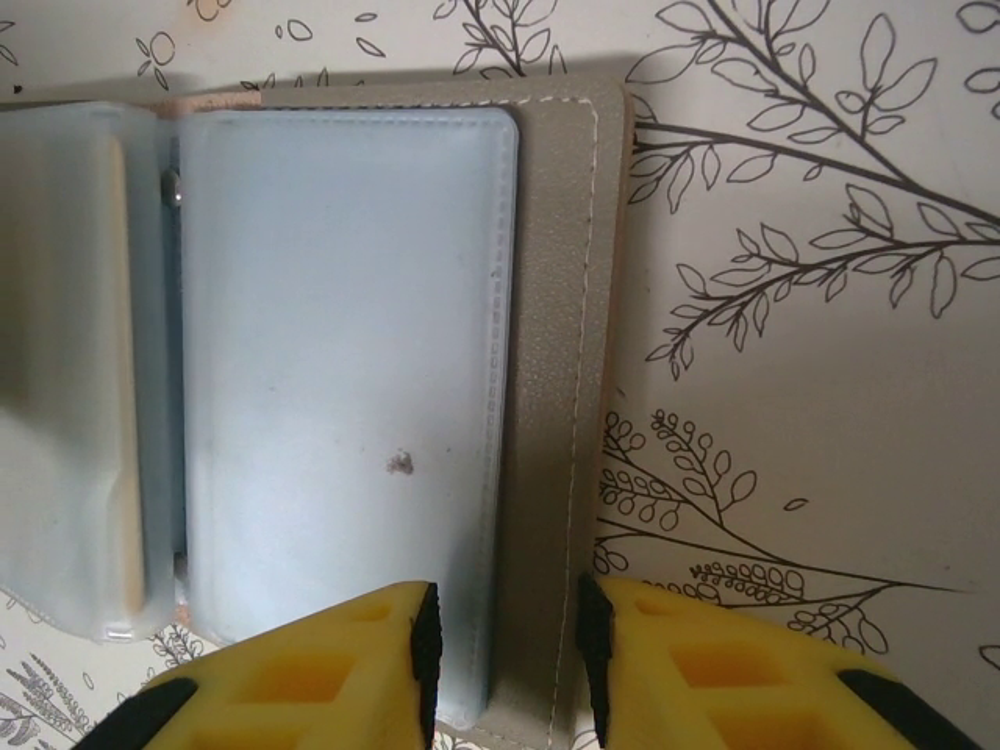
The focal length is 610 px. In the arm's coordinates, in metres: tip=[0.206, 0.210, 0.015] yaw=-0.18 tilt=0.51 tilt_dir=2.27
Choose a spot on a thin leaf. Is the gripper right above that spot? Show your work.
Thin leaf: pixel (946, 282)
Spot straight below the gripper: (512, 607)
Gap right in the image ≈ 0.054 m
Gap up in the image ≈ 0.048 m
Image right, in the arm's axes = (cos(yaw), sin(yaw)) = (cos(-0.18), sin(-0.18)) = (0.984, -0.179)
Image up, in the arm's axes = (-sin(yaw), cos(yaw)) = (0.179, 0.984)
Move = gap right · image right + gap up · image up = 0.054 · (0.984, -0.179) + 0.048 · (0.179, 0.984) = (0.062, 0.038) m
Target = tip + move = (0.206, 0.210) + (0.062, 0.038) = (0.268, 0.248) m
Length of the move = √(0.062² + 0.038²) = 0.073 m
Lined up (within 0.02 m)? 0.073 ≥ 0.02, so no
